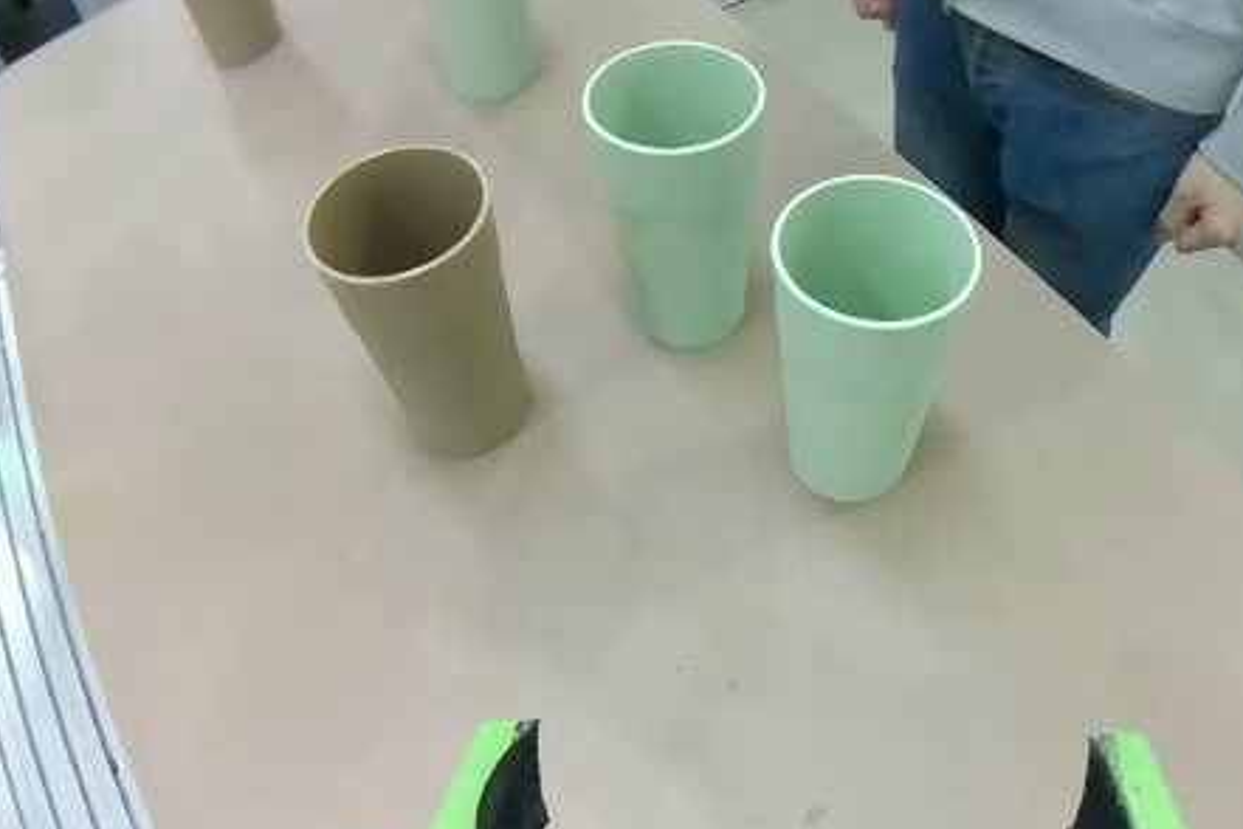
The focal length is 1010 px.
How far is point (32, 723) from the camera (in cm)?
59.1
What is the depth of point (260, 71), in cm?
74.7
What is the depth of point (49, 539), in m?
0.674
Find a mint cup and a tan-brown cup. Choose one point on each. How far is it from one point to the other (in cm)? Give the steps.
Mint cup: pixel (877, 260), depth ≈ 46.4 cm
Tan-brown cup: pixel (441, 373), depth ≈ 47.2 cm
Gap in the image plane ≈ 21.4 cm
Depth gap = 47.2 - 46.4 = 0.8 cm
Total distance = √(gap in the image plane² + depth gap²) = √(21.4² + 0.8²) = 21.4 cm
